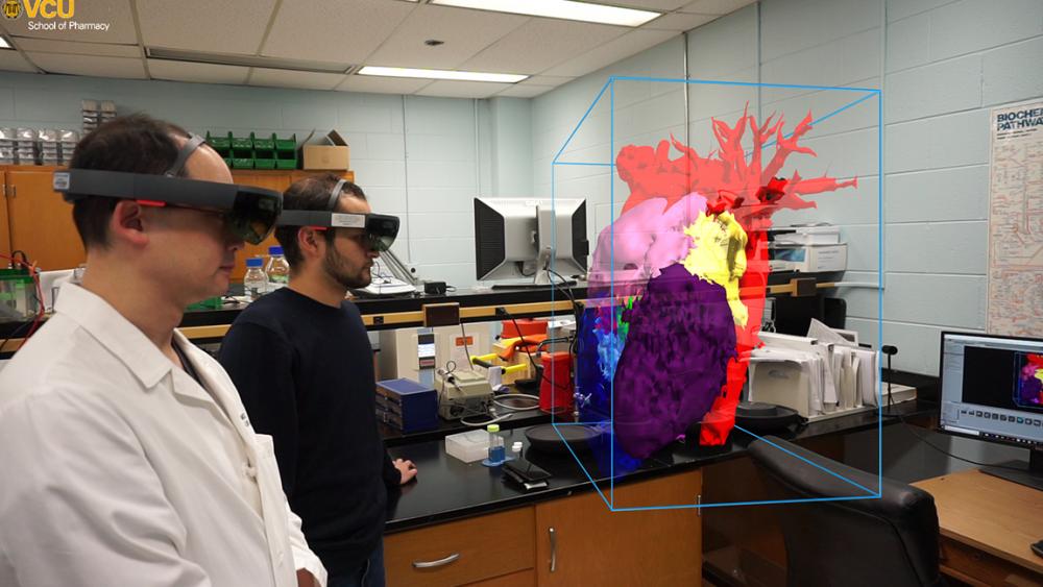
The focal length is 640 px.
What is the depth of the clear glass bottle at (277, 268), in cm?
266.6
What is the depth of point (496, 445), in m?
1.994
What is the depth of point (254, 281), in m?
2.512
